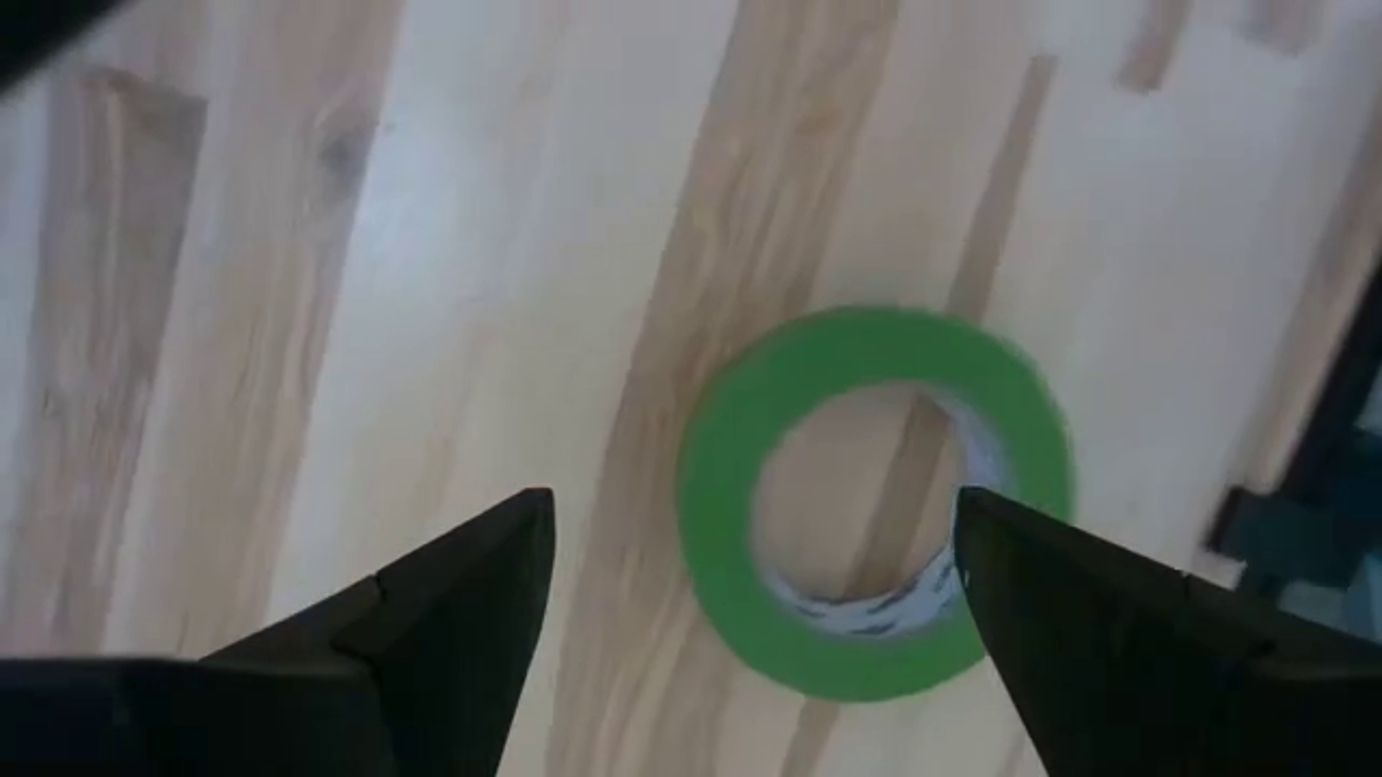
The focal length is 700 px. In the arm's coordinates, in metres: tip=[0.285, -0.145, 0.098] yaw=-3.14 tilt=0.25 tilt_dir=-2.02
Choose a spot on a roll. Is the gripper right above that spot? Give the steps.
Roll: at (877, 501)
Spot straight below the gripper: (691, 414)
Gap right in the picture ≈ 0.062 m
Gap up in the picture ≈ -0.031 m
Picture right, in the arm's axes = (cos(yaw), sin(yaw)) = (cos(-3.14), sin(-3.14)) = (-1.000, -0.002)
Picture up, in the arm's axes = (-sin(yaw), cos(yaw)) = (0.002, -1.000)
Move = gap right × picture right + gap up × picture up = 0.062 × (-1.000, -0.002) + (-0.031) × (0.002, -1.000) = (-0.062, 0.031) m
Goal = tip + move = (0.285, -0.145) + (-0.062, 0.031) = (0.223, -0.114) m
Length of the move = √((-0.062)² + 0.031²) = 0.069 m
Lined up (within 0.02 m)? 0.069 ≥ 0.02, so no
